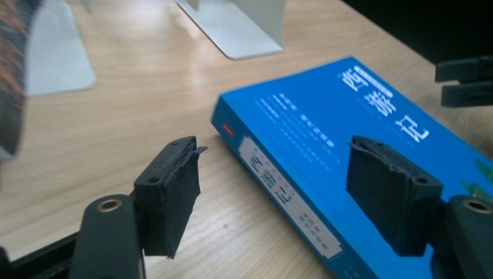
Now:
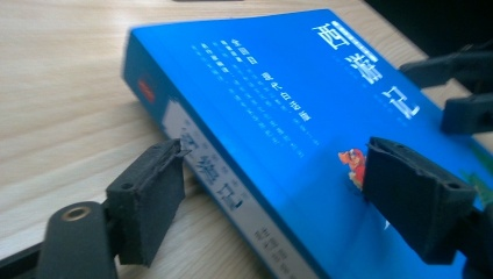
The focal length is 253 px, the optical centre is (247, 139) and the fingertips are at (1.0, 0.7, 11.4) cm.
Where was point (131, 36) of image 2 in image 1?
[220, 99]
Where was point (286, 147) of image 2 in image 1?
[318, 164]
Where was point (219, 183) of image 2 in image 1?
[276, 186]
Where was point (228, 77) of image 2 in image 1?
[279, 120]
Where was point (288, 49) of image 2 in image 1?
[319, 95]
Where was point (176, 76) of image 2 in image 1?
[248, 121]
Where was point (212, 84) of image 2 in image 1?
[269, 125]
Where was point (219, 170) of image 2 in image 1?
[276, 178]
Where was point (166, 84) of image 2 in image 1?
[243, 126]
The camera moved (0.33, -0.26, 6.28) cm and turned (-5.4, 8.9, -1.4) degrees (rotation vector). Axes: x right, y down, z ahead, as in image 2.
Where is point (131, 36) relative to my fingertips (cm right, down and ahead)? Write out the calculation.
Same point in image 1: (220, 99)
Lens distortion: small
With the camera's turn undone = (220, 99) rotated by (5.4, -8.9, 1.4) degrees = (180, 71)
Parallax in x = 180 - 131 = 49 px
Pixels from centre = 180 - 247 = -67 px
Depth = (focal length * move right - pixels from centre * move ahead) / parallax = (253 * 0.33 - (-67) * 6.28) / 49 = (83.49 - (-420.76)) / 49 = 504.25 / 49 = 10.3 cm
Right of the camera = (x - centre x) * depth / focal length = (131 - 247) * 10.3 / 253 = -4.7 cm
Down from the camera = (y - centre y) * depth / focal length = (36 - 139) * 10.3 / 253 = -4.2 cm
From the fingertips = (right, down, depth) - fingertips = (-4.7, -4.2, 10.3) - (1.0, 0.7, 11.4) = (-5.7, -4.9, -1.1) cm
Between the fingers? no
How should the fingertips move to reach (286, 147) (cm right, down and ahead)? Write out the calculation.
Same point in image 1: (318, 164)
Lens distortion: small
With the camera's turn undone = (318, 164) rotated by (5.4, -8.9, 1.4) degrees = (276, 141)
Parallax in x = 276 - 286 = -10 px
Pixels from centre = 276 - 247 = 29 px
Depth = (focal length * move right - pixels from centre * move ahead) / parallax = (253 * 0.33 - 29 * 6.28) / (-10) = (83.49 - 182.12) / (-10) = -98.63 / (-10) = 9.9 cm
Right of the camera = (x - centre x) * depth / focal length = (286 - 247) * 9.9 / 253 = 1.5 cm
Down from the camera = (y - centre y) * depth / focal length = (147 - 139) * 9.9 / 253 = 0.3 cm
From the fingertips = (right, down, depth) - fingertips = (1.5, 0.3, 9.9) - (1.0, 0.7, 11.4) = (0.5, -0.4, -1.5) cm
Between the fingers? yes
